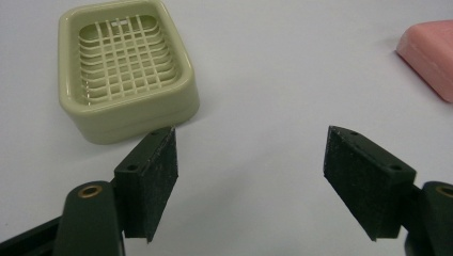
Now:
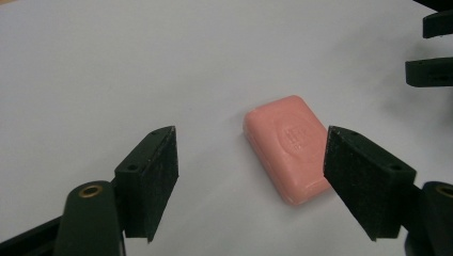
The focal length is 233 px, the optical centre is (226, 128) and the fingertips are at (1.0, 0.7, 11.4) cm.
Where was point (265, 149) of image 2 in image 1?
[432, 52]
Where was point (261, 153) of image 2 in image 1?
[424, 57]
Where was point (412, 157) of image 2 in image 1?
out of view
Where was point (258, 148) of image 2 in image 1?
[419, 55]
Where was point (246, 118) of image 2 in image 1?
[408, 31]
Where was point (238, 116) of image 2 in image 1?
[388, 40]
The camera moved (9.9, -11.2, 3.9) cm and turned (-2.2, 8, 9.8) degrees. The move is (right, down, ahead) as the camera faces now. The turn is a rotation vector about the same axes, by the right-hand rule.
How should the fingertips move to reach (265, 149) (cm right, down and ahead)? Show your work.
Same point in image 1: (432, 52)
Lens distortion: small
With the camera's turn undone = (432, 52) rotated by (2.2, -8, -9.8) degrees = (368, 21)
Disparity in y = 21 − 149 = -128 px
Pixels from centre = 21 − 128 = -107 px
Depth = (focal length × move down − pixels from centre × move ahead) ÷ disparity = (233 × (-11.2) − (-107) × 3.9) ÷ (-128) = (-2609.6 − (-417.3)) ÷ (-128) = -2192.3 ÷ (-128) = 17.1 cm
Right of the camera = (x − centre x) × depth ÷ focal length = (265 − 226) × 17.1 ÷ 233 = 2.9 cm
Down from the camera = (y − centre y) × depth ÷ focal length = (149 − 128) × 17.1 ÷ 233 = 1.5 cm
From the fingertips = (right, down, depth) − fingertips = (2.9, 1.5, 17.1) − (1.0, 0.7, 11.4) = (1.9, 0.8, 5.7) cm
Would the fingertips close on that exact spot? no
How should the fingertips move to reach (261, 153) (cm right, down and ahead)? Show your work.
Same point in image 1: (424, 57)
Lens distortion: small
With the camera's turn undone = (424, 57) rotated by (2.2, -8, -9.8) degrees = (362, 27)
Disparity in y = 27 − 153 = -126 px
Pixels from centre = 27 − 128 = -101 px
Depth = (focal length × move down − pixels from centre × move ahead) ÷ disparity = (233 × (-11.2) − (-101) × 3.9) ÷ (-126) = (-2609.6 − (-393.9)) ÷ (-126) = -2215.7 ÷ (-126) = 17.6 cm
Right of the camera = (x − centre x) × depth ÷ focal length = (261 − 226) × 17.6 ÷ 233 = 2.6 cm
Down from the camera = (y − centre y) × depth ÷ focal length = (153 − 128) × 17.6 ÷ 233 = 1.9 cm
From the fingertips = (right, down, depth) − fingertips = (2.6, 1.9, 17.6) − (1.0, 0.7, 11.4) = (1.6, 1.2, 6.2) cm
Would the fingertips close on that exact spot? no
